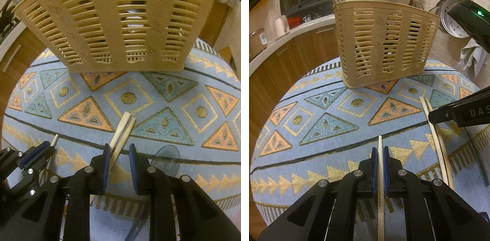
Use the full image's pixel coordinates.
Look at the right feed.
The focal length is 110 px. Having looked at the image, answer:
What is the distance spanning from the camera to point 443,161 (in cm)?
11.8

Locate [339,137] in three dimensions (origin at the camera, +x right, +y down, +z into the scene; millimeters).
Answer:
(-39, 21, 142)

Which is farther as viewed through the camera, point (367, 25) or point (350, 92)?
point (350, 92)

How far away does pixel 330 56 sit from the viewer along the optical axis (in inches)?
33.22

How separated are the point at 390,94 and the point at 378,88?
0.085 ft

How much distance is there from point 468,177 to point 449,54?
73.1 cm

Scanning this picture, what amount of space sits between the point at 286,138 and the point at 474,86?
0.466 meters

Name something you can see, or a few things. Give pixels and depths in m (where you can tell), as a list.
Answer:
- single pale chopstick [380,148]: 0.132 m
- beige slotted utensil basket [384,46]: 0.144 m
- patterned blue cloth [328,115]: 0.162 m
- white counter [278,39]
- metal steamer lid [452,24]
- grey cloth [473,56]

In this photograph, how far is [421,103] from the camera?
17.3 centimetres

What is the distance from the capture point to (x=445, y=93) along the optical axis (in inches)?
7.55

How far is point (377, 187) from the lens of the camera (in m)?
0.108

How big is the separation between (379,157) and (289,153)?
0.127 metres

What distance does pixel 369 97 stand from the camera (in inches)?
7.11

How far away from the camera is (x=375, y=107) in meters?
0.168

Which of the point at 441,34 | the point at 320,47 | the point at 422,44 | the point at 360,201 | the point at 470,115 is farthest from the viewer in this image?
the point at 320,47

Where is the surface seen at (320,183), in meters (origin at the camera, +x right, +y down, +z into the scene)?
(-0.035, 0.043, 0.064)

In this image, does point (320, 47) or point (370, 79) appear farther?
point (320, 47)

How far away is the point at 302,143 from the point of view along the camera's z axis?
13.7 centimetres
